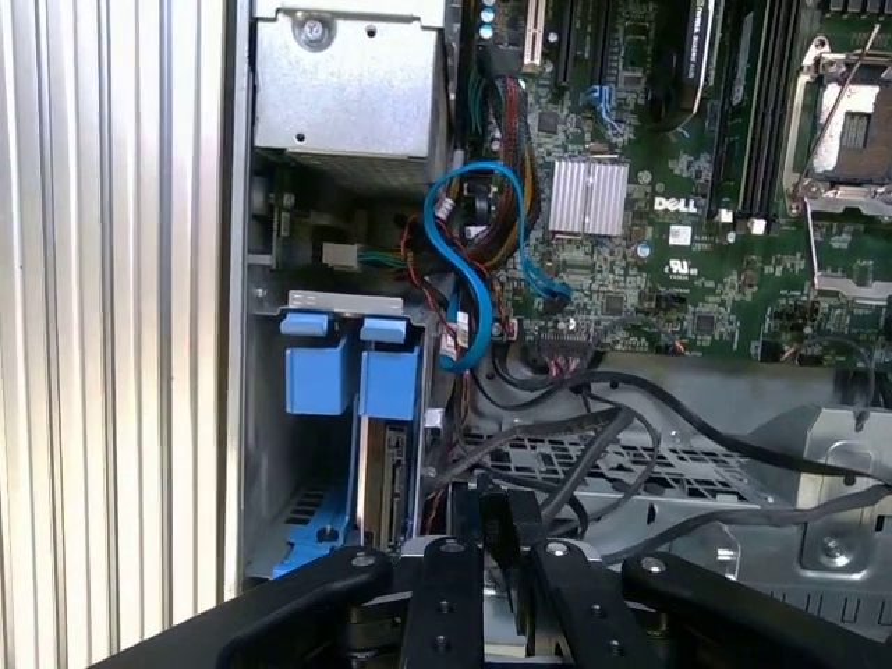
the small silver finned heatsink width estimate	43 mm
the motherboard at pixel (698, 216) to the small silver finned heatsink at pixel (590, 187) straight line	70 mm
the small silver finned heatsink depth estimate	324 mm
